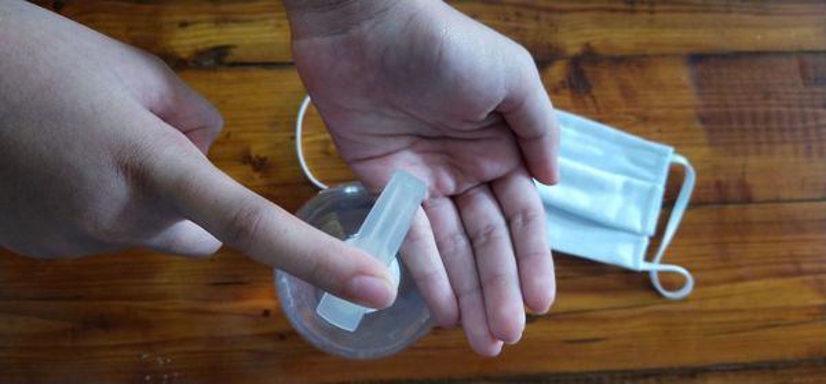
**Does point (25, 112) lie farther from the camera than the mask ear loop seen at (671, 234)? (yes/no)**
No.

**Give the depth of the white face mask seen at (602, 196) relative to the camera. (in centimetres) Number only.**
76.7

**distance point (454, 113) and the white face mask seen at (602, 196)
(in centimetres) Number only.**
16.2

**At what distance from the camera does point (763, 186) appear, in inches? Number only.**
30.4

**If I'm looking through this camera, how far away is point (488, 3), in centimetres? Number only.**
78.7

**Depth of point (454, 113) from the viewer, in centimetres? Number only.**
66.5

